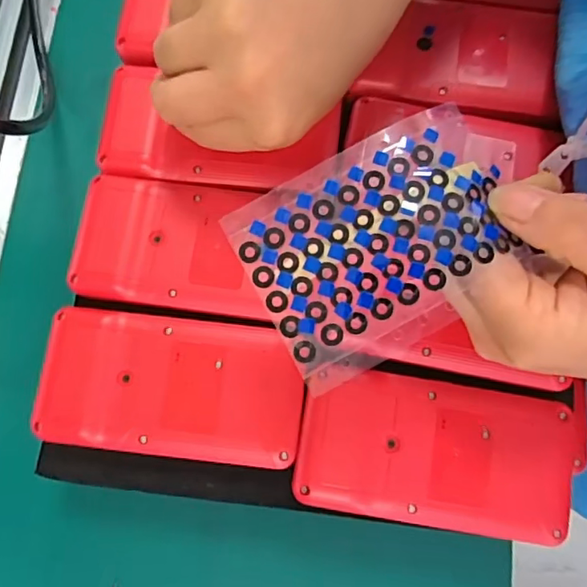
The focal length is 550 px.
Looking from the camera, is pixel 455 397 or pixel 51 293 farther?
pixel 51 293

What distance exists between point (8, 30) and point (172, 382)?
27.3 centimetres

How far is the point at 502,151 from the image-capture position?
10.90 inches

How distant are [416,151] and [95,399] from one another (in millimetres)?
174

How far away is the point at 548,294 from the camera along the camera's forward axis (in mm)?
189

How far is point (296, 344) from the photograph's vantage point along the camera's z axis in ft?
0.614

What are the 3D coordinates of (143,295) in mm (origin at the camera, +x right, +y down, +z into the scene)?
(-71, 1, 261)

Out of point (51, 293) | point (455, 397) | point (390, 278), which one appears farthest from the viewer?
point (51, 293)

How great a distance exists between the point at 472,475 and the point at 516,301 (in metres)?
0.093

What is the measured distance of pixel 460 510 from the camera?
9.38 inches

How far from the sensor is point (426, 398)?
0.809 feet

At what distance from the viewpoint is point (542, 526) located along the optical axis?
0.237m

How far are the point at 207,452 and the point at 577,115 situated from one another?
0.223 m

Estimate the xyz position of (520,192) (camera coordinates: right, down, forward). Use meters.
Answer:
(0.080, -0.035, 0.193)

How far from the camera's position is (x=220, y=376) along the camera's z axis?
0.248 m

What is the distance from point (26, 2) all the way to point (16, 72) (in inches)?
1.92

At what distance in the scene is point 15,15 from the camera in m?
0.360

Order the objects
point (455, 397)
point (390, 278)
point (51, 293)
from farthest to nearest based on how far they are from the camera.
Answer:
1. point (51, 293)
2. point (455, 397)
3. point (390, 278)

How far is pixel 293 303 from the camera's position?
0.189m

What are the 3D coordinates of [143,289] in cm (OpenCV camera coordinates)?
(-7.1, -0.2, 26.1)

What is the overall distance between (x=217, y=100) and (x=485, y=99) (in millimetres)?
150

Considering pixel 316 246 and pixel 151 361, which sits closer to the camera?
pixel 316 246

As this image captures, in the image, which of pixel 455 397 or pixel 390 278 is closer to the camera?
pixel 390 278
